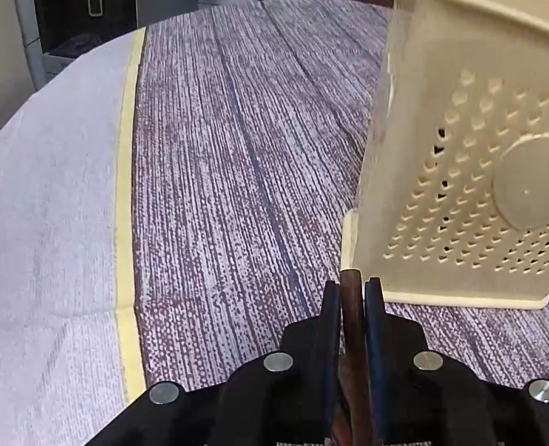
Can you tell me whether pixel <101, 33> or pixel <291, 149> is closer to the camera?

Pixel <291, 149>.

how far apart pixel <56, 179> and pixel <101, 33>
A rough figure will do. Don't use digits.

Six hundred four millimetres.

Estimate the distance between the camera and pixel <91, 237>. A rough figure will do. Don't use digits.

Two hundred six millimetres.

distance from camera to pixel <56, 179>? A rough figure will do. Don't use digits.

Two hundred thirty-four millimetres.

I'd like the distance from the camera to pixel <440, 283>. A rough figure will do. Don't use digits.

One hundred seventy-two millimetres.

